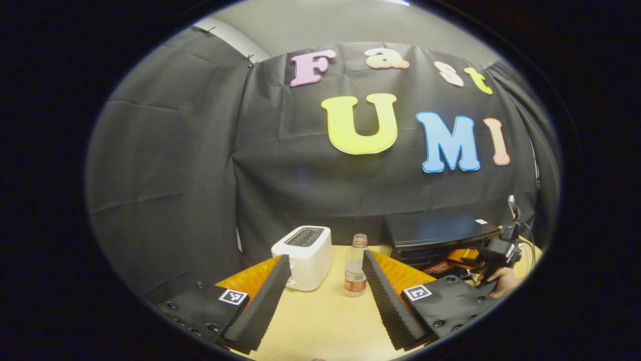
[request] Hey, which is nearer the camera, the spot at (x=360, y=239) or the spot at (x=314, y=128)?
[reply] spot at (x=360, y=239)
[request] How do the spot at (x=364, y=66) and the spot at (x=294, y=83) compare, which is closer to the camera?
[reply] spot at (x=364, y=66)
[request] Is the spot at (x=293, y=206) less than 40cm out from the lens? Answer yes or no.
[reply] No
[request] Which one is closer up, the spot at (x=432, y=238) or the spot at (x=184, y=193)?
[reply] spot at (x=432, y=238)
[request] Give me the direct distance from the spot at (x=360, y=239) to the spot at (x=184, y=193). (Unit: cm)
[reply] 66.2
